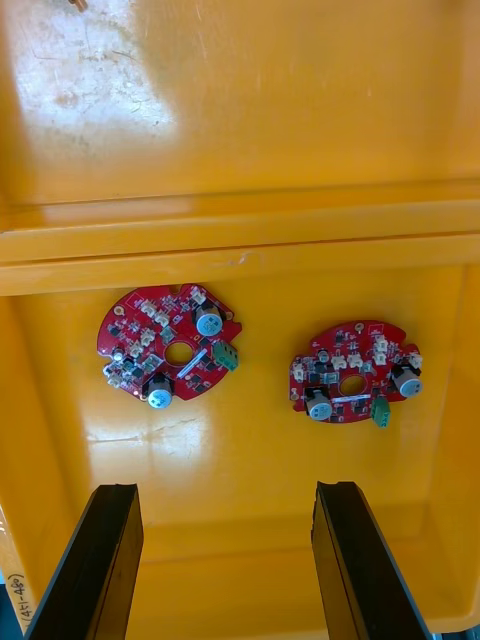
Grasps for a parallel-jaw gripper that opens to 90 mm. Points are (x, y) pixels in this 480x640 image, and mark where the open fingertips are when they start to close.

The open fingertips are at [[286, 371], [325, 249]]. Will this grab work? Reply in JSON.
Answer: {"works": false, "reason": "finger_hits_object"}

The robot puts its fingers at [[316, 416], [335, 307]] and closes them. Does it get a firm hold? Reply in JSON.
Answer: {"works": true}

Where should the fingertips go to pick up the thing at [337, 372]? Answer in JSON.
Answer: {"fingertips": [[300, 332], [421, 349]]}

